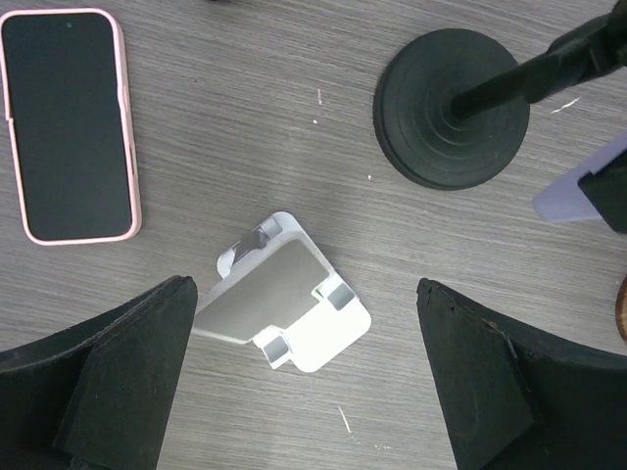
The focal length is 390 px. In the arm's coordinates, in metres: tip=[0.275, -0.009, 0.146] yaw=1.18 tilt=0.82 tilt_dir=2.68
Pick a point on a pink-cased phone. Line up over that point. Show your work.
Pink-cased phone: pixel (69, 122)
Spot straight below the gripper: (300, 269)
Offset right in the image ≈ -0.148 m
Offset up in the image ≈ 0.087 m
Image right, in the arm's axes = (cos(yaw), sin(yaw)) = (cos(1.18), sin(1.18)) = (0.381, 0.925)
Image up, in the arm's axes = (-sin(yaw), cos(yaw)) = (-0.925, 0.381)
Move = offset right * image right + offset up * image up = -0.148 * (0.381, 0.925) + 0.087 * (-0.925, 0.381) = (-0.137, -0.104) m
Goal = tip + move = (0.275, -0.009) + (-0.137, -0.104) = (0.138, -0.113) m
Distance to move = sqrt((-0.137)^2 + (-0.104)^2) = 0.172 m
Lined up to begin with (within 0.02 m)? 0.172 >= 0.02, so no
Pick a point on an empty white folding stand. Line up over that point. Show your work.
Empty white folding stand: pixel (284, 318)
Spot straight below the gripper: (300, 269)
Offset right in the image ≈ -0.008 m
Offset up in the image ≈ -0.033 m
Image right, in the arm's axes = (cos(yaw), sin(yaw)) = (cos(1.18), sin(1.18)) = (0.381, 0.925)
Image up, in the arm's axes = (-sin(yaw), cos(yaw)) = (-0.925, 0.381)
Move = offset right * image right + offset up * image up = -0.008 * (0.381, 0.925) + (-0.033) * (-0.925, 0.381) = (0.027, -0.020) m
Goal = tip + move = (0.275, -0.009) + (0.027, -0.020) = (0.302, -0.029) m
Distance to move = sqrt(0.027^2 + (-0.020)^2) = 0.034 m
Lined up to begin with (within 0.02 m)? 0.034 >= 0.02, so no
